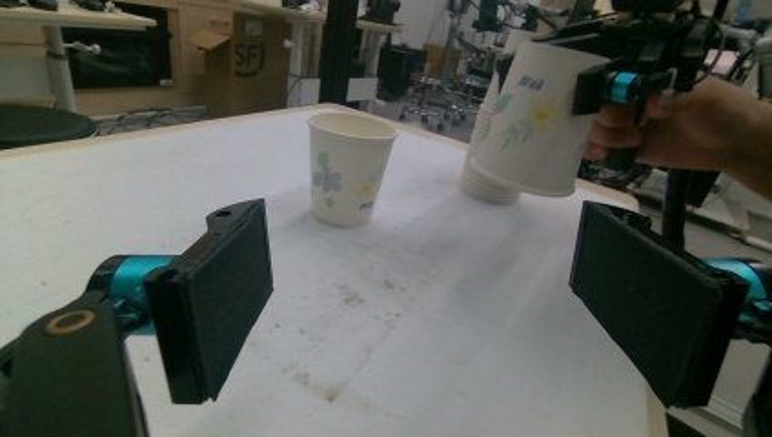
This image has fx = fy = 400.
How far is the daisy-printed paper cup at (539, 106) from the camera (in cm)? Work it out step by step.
Actual size ≈ 7.9 cm
Endpoints: (519, 188), (554, 48)
Size in the image = sqrt((554 - 519)^2 + (188 - 48)^2) = 144 px
Distance = focal length * actual size / size in the image = 400 * 7.9 / 144 = 21.9 cm
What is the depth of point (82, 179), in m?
0.330
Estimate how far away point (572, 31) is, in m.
0.282
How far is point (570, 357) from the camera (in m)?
0.240
